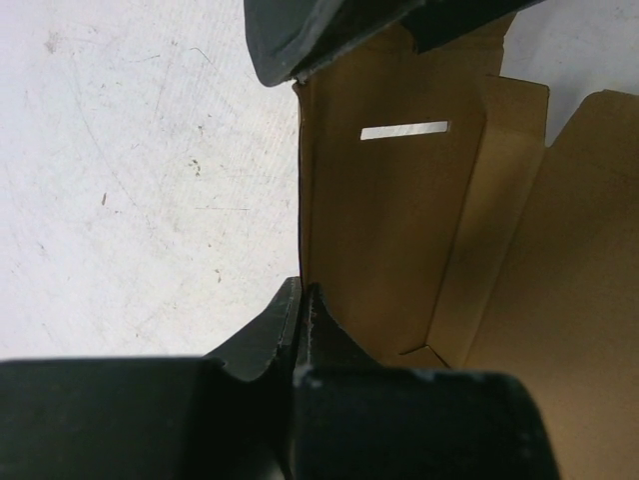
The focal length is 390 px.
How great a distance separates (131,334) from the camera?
355 mm

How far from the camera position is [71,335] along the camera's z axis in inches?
16.07

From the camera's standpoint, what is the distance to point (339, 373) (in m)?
0.03

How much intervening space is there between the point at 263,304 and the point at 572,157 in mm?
198

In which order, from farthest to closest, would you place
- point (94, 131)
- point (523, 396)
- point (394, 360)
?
point (94, 131) > point (394, 360) > point (523, 396)

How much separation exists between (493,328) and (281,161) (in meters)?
0.15

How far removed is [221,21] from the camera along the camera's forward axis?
0.23 meters

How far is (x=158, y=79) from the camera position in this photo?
0.879 ft

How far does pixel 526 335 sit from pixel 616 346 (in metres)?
0.03

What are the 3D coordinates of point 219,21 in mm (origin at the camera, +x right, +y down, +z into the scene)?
(-59, -134, 235)

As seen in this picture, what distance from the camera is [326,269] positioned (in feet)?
0.49

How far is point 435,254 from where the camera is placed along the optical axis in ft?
0.59

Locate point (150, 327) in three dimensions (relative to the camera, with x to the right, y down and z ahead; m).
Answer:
(-0.145, 0.072, 0.339)

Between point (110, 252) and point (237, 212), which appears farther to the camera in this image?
point (110, 252)

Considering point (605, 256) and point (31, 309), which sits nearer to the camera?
point (605, 256)

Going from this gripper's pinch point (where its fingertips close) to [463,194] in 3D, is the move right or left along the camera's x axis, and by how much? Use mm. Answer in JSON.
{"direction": "right", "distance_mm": 70}

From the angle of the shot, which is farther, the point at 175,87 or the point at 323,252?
the point at 175,87

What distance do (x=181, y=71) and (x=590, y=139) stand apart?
235 mm

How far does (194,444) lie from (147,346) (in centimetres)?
35.3

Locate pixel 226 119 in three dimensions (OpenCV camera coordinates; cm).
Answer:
(-5.8, -7.9, 24.9)

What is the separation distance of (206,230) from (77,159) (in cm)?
14.9

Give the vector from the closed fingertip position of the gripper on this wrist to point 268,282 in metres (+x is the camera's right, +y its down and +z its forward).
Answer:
(-0.028, 0.008, 0.116)

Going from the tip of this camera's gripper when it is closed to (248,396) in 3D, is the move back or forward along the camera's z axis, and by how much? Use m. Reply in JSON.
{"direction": "back", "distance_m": 0.104}

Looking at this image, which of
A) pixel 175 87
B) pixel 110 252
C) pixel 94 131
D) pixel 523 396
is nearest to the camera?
pixel 523 396

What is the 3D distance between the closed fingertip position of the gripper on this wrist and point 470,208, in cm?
8.5

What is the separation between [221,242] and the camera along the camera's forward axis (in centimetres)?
27.6

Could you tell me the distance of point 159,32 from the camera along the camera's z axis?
25.8cm
